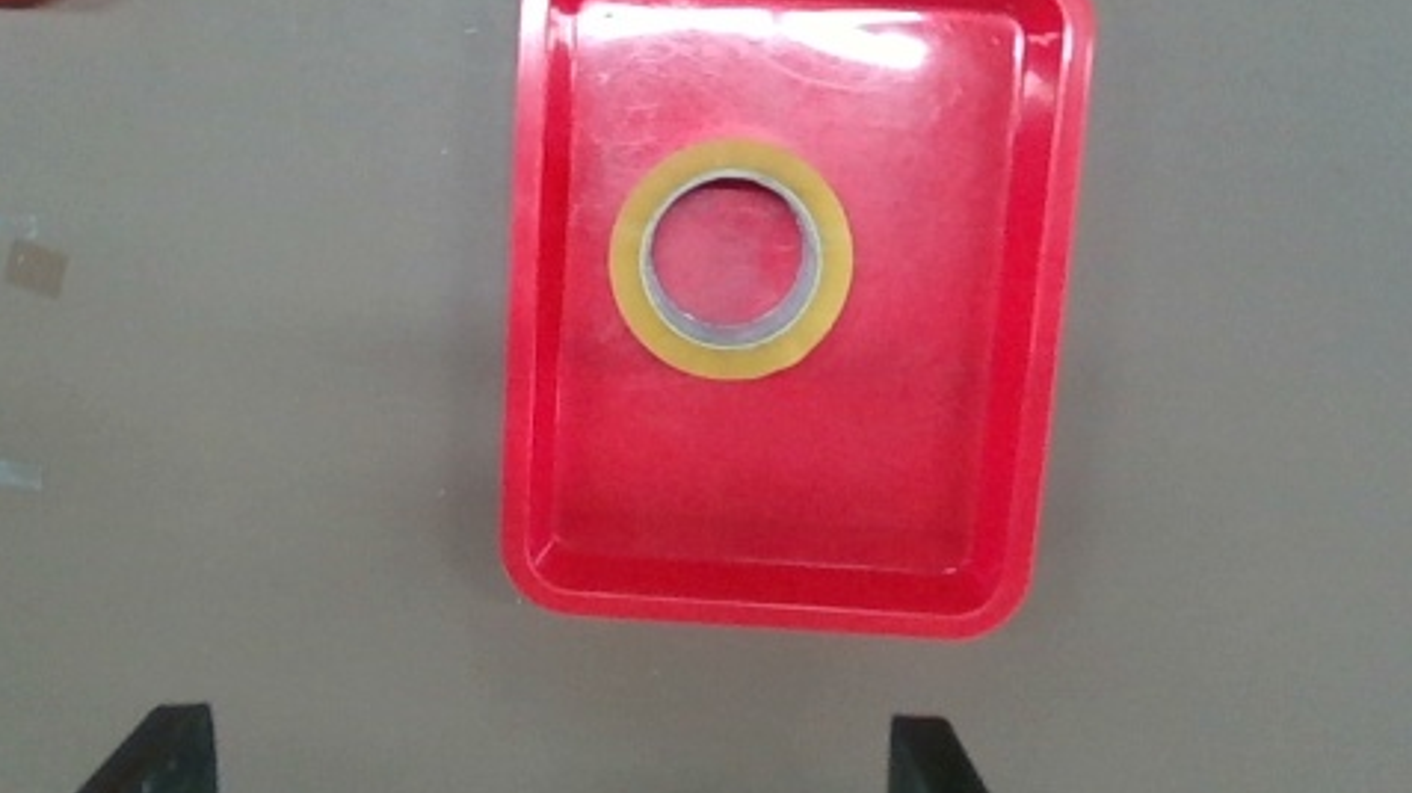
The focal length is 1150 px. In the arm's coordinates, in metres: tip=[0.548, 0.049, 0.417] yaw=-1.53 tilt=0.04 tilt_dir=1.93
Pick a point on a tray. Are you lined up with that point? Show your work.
Tray: pixel (898, 468)
Spot straight below the gripper: (641, 343)
Offset right in the image ≈ 0.129 m
Offset up in the image ≈ -0.070 m
Image right, in the arm's axes = (cos(yaw), sin(yaw)) = (cos(-1.53), sin(-1.53)) = (0.041, -0.999)
Image up, in the arm's axes = (-sin(yaw), cos(yaw)) = (0.999, 0.041)
Move = offset right × image right + offset up × image up = 0.129 × (0.041, -0.999) + (-0.070) × (0.999, 0.041) = (-0.065, -0.132) m
New position = tip + move = (0.548, 0.049) + (-0.065, -0.132) = (0.483, -0.083) m
Length of the move = √((-0.065)² + (-0.132)²) = 0.147 m
Lined up (within 0.02 m)? 0.147 ≥ 0.02, so no
